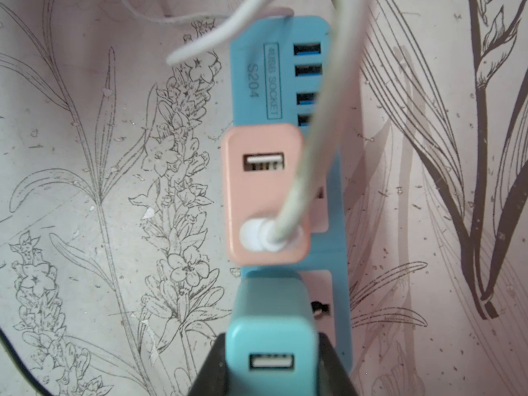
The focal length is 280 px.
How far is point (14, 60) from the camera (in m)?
0.163
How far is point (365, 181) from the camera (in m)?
0.160
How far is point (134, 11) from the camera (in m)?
0.164
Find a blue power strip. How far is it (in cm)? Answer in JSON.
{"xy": [279, 51], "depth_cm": 12.3}
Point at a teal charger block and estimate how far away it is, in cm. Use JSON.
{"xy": [271, 394], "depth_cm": 7.5}
